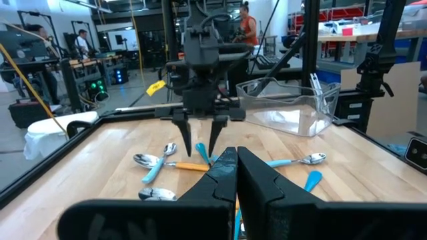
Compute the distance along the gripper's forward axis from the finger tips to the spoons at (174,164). Still 11.7 inches.
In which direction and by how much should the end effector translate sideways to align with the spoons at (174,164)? Close to 3.7 inches to the left.
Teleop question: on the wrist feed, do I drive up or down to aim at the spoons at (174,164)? Down in the wrist-cam view.
